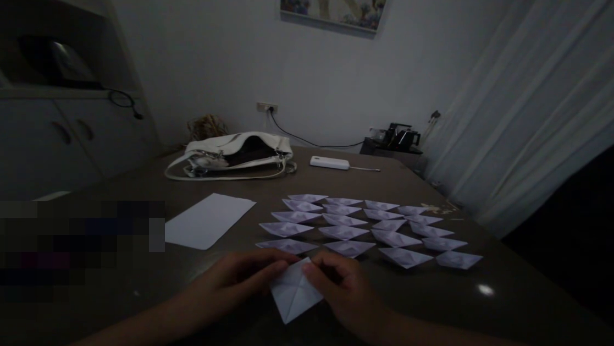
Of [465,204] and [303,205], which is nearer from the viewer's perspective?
[303,205]

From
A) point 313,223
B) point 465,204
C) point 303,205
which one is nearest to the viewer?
point 313,223

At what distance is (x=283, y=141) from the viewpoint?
0.622 m

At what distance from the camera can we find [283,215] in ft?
1.170

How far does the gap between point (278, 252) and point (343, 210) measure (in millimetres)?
201

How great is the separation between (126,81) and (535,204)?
2.134m

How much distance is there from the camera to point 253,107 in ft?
4.426

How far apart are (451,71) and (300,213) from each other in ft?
5.725

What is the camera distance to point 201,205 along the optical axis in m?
0.376

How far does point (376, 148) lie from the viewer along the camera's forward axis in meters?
1.230

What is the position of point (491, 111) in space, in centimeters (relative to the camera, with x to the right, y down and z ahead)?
(111.5, -49.9, 92.1)

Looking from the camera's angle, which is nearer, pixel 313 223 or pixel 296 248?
pixel 296 248

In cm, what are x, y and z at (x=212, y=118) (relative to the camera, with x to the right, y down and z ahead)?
(-62.7, -48.8, 126.3)

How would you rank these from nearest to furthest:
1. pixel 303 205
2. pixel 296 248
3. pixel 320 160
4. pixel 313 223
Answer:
pixel 296 248 → pixel 313 223 → pixel 303 205 → pixel 320 160

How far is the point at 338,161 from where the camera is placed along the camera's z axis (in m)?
0.659

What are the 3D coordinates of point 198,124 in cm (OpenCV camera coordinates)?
(-72.5, -44.5, 128.9)

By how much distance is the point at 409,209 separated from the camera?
1.344 ft

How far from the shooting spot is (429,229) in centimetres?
34.2

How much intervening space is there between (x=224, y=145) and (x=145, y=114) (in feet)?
3.097

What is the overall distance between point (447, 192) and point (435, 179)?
0.194 m

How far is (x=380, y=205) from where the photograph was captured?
0.410 m

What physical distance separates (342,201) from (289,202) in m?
0.126
